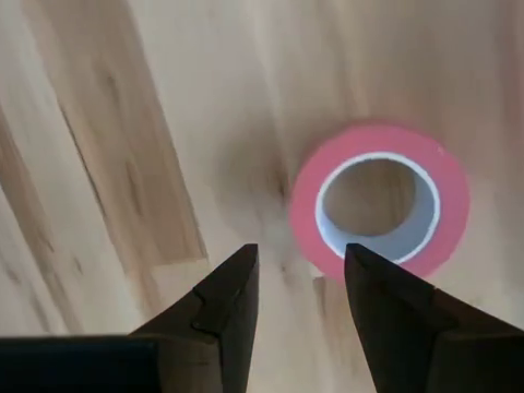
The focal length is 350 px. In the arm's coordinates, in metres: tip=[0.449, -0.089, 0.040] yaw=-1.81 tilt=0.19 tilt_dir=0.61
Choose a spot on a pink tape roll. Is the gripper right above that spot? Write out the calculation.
Pink tape roll: pixel (378, 204)
Where the gripper would land: (309, 234)
Gap right in the picture ~ 0.027 m
Gap up in the picture ~ 0.007 m
Picture right, in the arm's axes = (cos(yaw), sin(yaw)) = (cos(-1.81), sin(-1.81)) = (-0.237, -0.972)
Picture up, in the arm's axes = (-sin(yaw), cos(yaw)) = (0.972, -0.237)
Move = gap right * picture right + gap up * picture up = 0.027 * (-0.237, -0.972) + 0.007 * (0.972, -0.237) = (0.000, -0.028) m
Goal = tip + move = (0.449, -0.089) + (0.000, -0.028) = (0.449, -0.117) m
Length of the move = sqrt(0.000**2 + (-0.028)**2) = 0.028 m
Lined up (within 0.02 m)? 0.028 >= 0.02, so no
